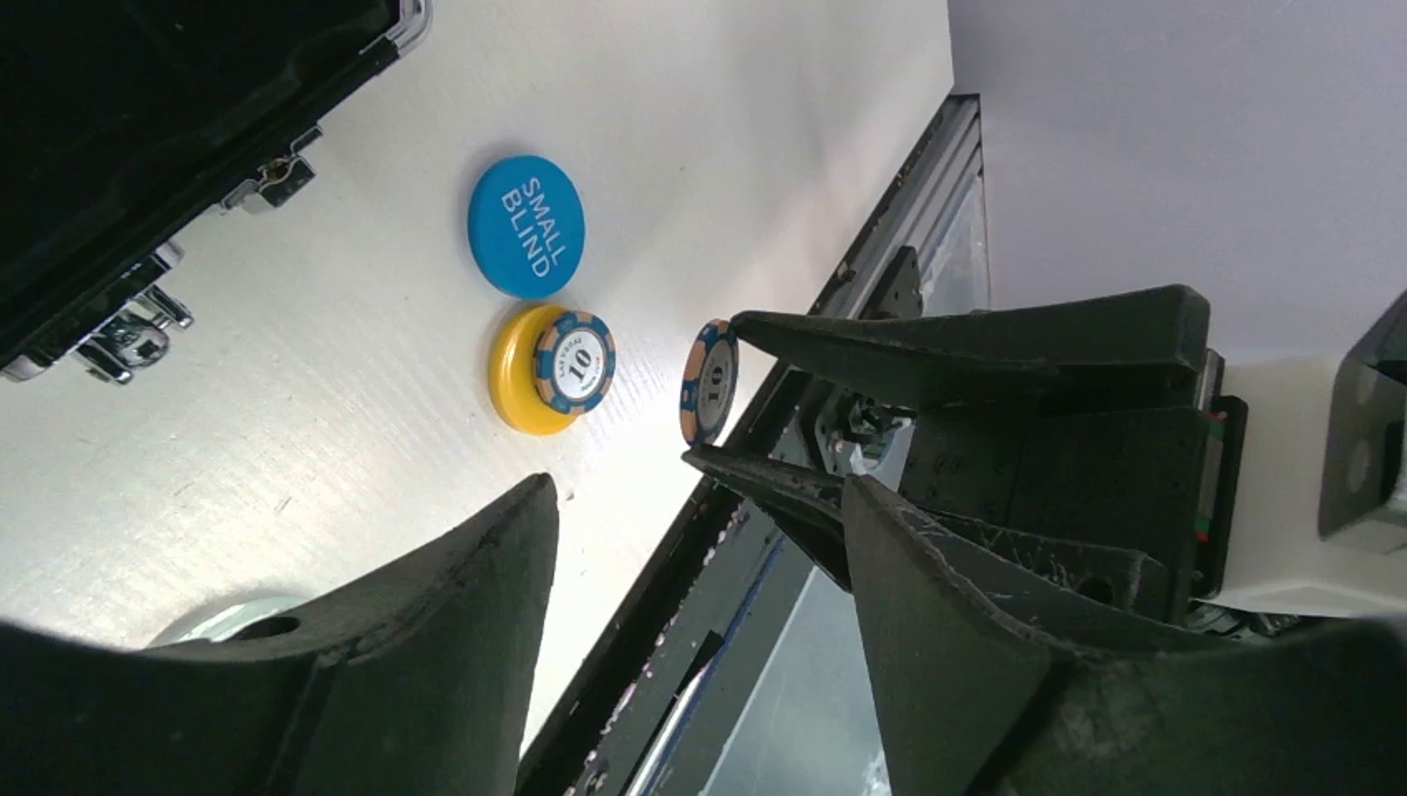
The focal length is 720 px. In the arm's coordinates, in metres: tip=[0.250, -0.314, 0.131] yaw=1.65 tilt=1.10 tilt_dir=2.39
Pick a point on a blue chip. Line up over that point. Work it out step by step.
Blue chip: pixel (525, 203)
Spot straight below the gripper: (370, 408)
Offset right in the image ≈ 0.059 m
Offset up in the image ≈ 0.062 m
Image right, in the arm's axes = (cos(yaw), sin(yaw)) = (cos(1.65), sin(1.65)) = (-0.079, 0.997)
Image up, in the arm's axes = (-sin(yaw), cos(yaw)) = (-0.997, -0.079)
Move = offset right · image right + offset up · image up = 0.059 · (-0.079, 0.997) + 0.062 · (-0.997, -0.079) = (-0.066, 0.054) m
Target = tip + move = (0.250, -0.314) + (-0.066, 0.054) = (0.184, -0.260) m
Distance to move = √((-0.066)² + 0.054²) = 0.085 m
Lined up before the move (within 0.02 m)? 0.085 ≥ 0.02, so no
